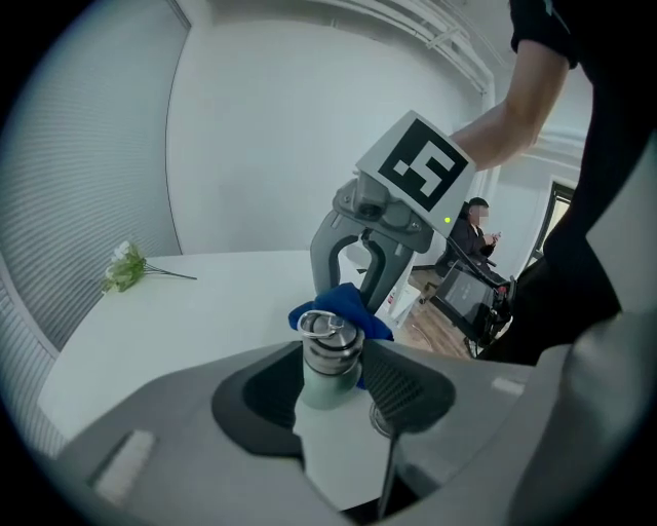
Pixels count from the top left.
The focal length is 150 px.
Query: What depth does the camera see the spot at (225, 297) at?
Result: 30 centimetres
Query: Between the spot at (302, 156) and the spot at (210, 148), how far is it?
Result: 66 centimetres
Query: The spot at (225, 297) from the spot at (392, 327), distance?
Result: 37 centimetres
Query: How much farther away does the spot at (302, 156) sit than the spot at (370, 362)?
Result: 94 centimetres
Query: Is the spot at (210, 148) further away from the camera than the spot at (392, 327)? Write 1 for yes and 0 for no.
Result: 1
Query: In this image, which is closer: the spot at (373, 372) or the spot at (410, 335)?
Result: The spot at (373, 372)
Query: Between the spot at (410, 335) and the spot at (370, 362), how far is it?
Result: 149 centimetres
